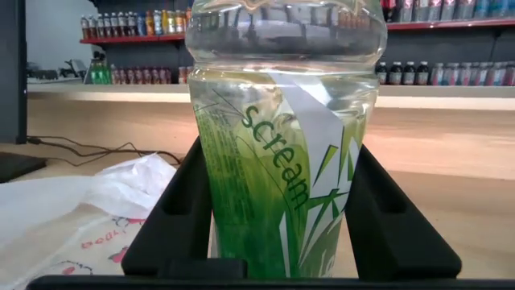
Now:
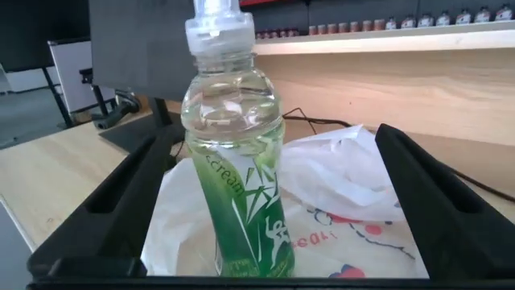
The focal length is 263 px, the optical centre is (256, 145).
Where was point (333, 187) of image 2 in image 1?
[134, 200]
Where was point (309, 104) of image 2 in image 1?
[141, 139]
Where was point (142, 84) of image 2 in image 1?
out of view
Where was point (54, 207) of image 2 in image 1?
out of view
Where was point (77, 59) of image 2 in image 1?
out of view
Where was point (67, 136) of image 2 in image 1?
out of view
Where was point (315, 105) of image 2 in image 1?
[148, 140]
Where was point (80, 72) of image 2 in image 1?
out of view
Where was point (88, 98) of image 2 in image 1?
out of view
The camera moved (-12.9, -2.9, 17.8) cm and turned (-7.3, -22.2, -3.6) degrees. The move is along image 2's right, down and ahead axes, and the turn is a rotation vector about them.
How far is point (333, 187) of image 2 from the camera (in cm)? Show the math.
In image 1: (134, 200)
Lens distortion: small
With the camera's turn undone = (134, 200) rotated by (7.3, 22.2, 3.6) degrees = (243, 158)
Parallax in x = 243 − 333 = -90 px
Pixels from centre = 243 − 256 = -13 px
Depth = (focal length × move right − pixels from centre × move ahead) ÷ parallax = (263 × (-12.9) − (-13) × 17.8) ÷ (-90) = (-3392.7 − (-231.4)) ÷ (-90) = -3161.3 ÷ (-90) = 35.1 cm
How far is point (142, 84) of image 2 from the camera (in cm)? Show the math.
In image 1: out of view, so can't triangulate
Depth by eye ≈ 58.9 cm
